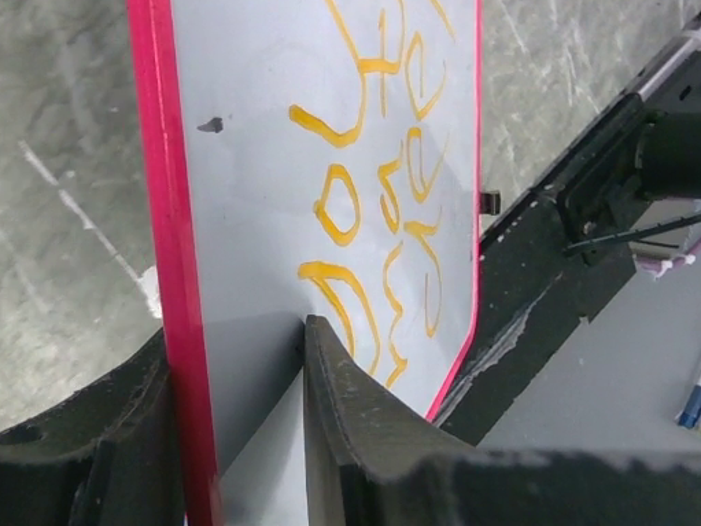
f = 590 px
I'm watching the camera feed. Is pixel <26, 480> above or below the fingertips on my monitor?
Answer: below
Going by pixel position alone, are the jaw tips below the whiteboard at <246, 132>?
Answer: yes
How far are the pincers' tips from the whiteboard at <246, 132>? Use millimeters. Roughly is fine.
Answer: 54
